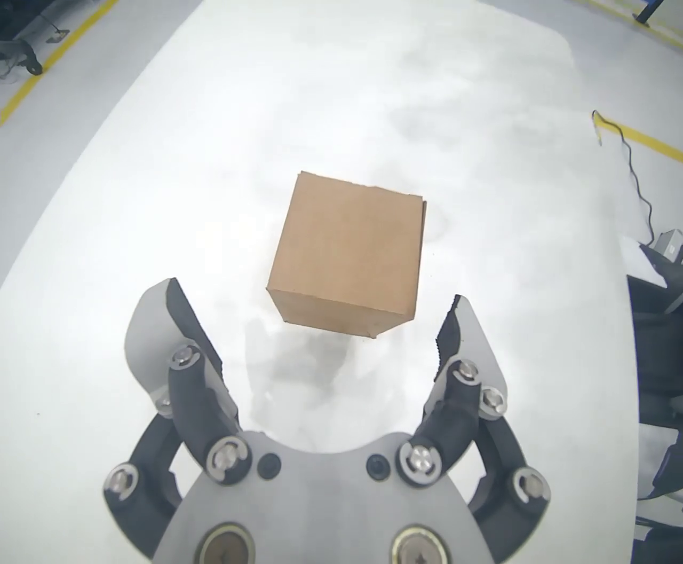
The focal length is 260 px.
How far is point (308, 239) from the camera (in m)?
0.14
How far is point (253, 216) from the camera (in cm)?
23.9
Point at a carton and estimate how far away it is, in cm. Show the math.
Position in the image: (346, 256)
Endpoints: (279, 243), (418, 273)
Size in pixels = √((418 - 279)² + (273 - 243)²) = 142 px
Physical size ≈ 7.9 cm
Distance = focal length · physical size / size in pixels = 260 · 7.9 / 142 = 14.5 cm
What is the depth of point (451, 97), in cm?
30.9
